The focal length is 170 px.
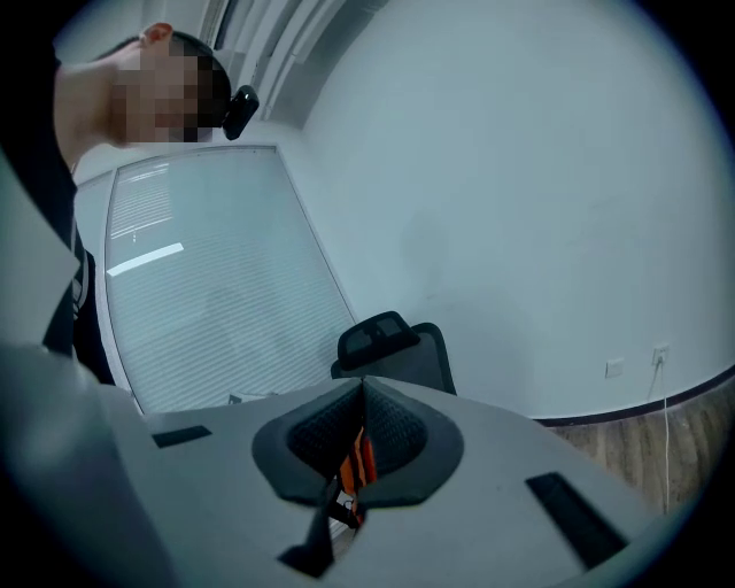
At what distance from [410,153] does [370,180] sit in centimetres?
28.0

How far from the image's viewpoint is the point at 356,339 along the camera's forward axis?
29.45 inches

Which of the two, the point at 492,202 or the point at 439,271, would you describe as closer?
the point at 492,202

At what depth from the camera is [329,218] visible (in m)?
1.052

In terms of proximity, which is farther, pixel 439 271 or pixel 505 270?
pixel 439 271

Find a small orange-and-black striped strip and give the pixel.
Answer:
[356,459]

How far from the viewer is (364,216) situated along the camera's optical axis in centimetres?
99.9

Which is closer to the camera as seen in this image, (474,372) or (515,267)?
(515,267)

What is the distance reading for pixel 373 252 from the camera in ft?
3.410

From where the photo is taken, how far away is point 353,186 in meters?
0.983

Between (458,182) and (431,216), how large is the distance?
19.3cm

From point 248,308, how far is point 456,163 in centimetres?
106.7

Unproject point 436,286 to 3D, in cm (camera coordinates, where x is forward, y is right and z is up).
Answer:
(82.6, 34.9, 2.1)

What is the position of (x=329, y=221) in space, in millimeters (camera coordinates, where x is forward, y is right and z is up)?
(1046, -238, 443)

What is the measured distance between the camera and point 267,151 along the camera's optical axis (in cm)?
93.2

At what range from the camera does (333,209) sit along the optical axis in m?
1.103

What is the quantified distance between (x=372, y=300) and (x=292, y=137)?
146.0cm

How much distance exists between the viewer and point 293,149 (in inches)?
41.19

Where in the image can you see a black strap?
(319, 527)
